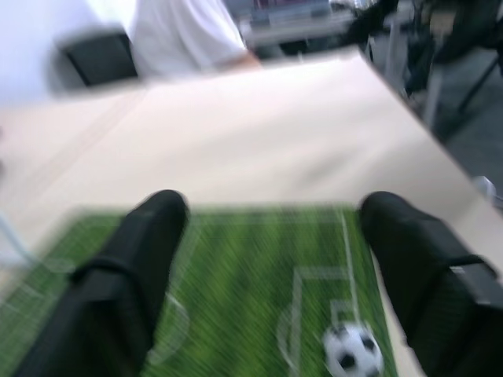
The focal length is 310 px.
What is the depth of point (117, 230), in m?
0.079
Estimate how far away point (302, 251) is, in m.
0.194
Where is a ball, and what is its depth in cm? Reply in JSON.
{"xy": [351, 351], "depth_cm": 12.9}
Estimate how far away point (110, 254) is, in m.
0.073
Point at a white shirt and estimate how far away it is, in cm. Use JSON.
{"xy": [185, 34], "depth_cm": 90.6}
